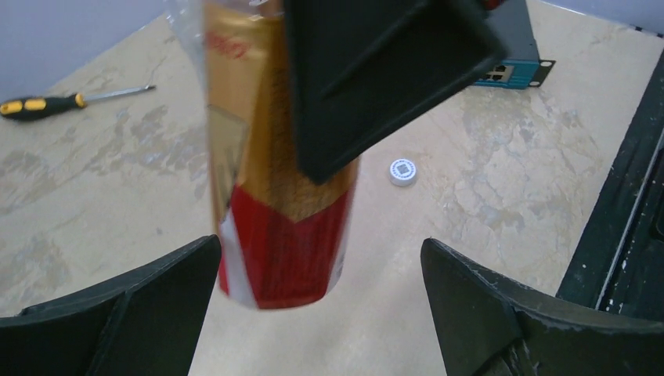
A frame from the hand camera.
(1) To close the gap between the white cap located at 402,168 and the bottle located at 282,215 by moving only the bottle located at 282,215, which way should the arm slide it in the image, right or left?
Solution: right
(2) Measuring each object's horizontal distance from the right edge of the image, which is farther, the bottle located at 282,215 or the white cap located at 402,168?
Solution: the bottle
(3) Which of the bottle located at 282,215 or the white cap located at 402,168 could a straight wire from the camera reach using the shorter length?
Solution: the bottle
